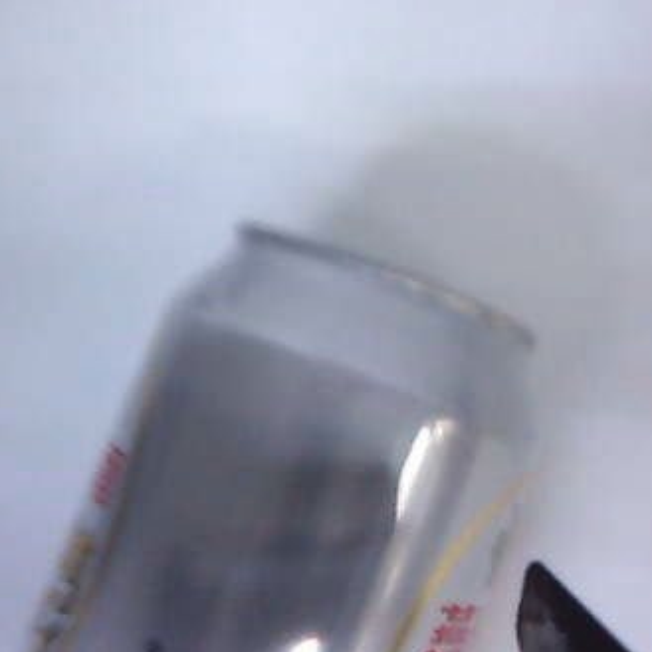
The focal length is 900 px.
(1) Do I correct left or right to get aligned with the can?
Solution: Right
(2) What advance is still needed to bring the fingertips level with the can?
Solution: 2.0 centimeters
